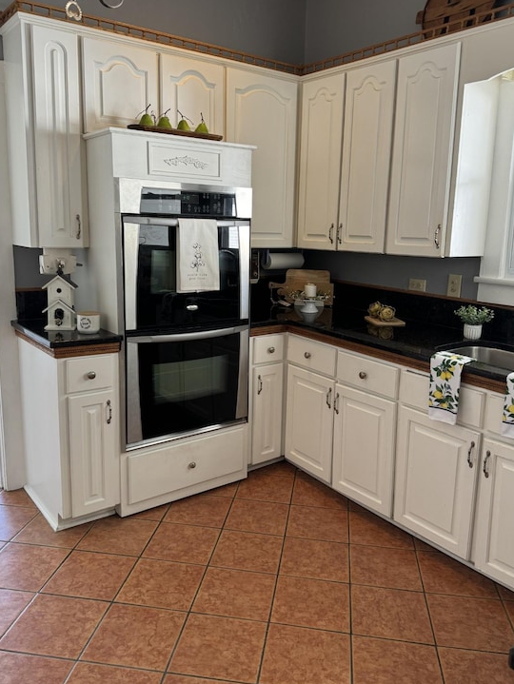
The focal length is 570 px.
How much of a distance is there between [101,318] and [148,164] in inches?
30.5

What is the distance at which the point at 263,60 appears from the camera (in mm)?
3278

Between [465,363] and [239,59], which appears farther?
[239,59]

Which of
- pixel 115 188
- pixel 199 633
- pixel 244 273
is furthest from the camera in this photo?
pixel 244 273

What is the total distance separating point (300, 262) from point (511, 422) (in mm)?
2018

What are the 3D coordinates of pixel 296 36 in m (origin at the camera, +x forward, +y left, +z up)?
(3.76, -0.27, 2.06)

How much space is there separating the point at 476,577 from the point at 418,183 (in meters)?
1.83

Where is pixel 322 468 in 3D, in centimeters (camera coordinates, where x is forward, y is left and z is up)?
(310, -35, -69)

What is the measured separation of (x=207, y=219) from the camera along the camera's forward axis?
2791 millimetres

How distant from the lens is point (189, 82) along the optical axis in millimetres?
2992

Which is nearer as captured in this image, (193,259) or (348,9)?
(193,259)

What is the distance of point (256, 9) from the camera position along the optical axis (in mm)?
3532

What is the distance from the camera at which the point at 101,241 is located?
2693mm

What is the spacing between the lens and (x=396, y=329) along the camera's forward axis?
3.00 m

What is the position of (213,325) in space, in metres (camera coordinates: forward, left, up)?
(2.93, 0.22, 0.09)

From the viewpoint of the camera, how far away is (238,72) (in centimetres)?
314

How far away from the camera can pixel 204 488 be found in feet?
10.2

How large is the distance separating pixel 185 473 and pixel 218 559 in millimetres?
583

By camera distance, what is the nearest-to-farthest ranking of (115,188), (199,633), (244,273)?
(199,633) → (115,188) → (244,273)

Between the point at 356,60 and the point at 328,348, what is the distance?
1680 mm

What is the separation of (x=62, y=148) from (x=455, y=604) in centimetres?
262

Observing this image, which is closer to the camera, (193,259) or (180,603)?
(180,603)

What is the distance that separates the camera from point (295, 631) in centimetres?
211
